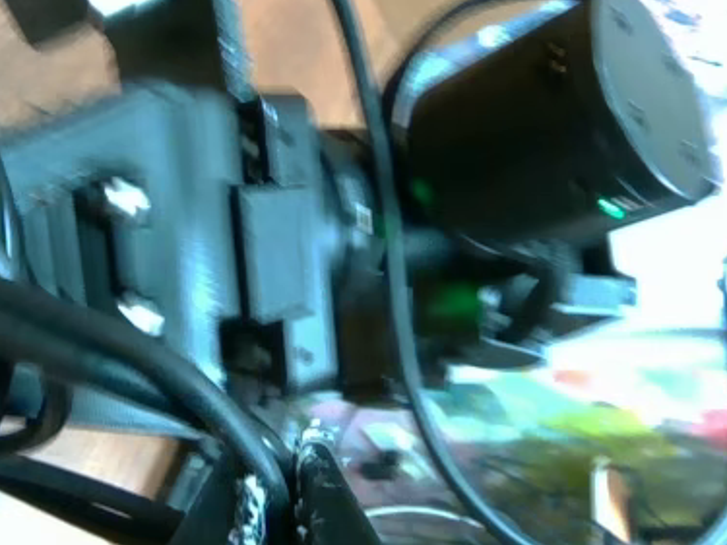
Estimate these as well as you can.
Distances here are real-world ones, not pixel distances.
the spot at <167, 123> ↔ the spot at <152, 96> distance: 0.006 m
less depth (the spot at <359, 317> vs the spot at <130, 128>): the spot at <130, 128>
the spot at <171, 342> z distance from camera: 0.114 m
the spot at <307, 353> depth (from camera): 0.137 m
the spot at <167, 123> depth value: 0.113 m
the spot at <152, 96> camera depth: 0.112 m
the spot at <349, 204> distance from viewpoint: 0.164 m
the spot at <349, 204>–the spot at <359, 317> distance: 0.032 m
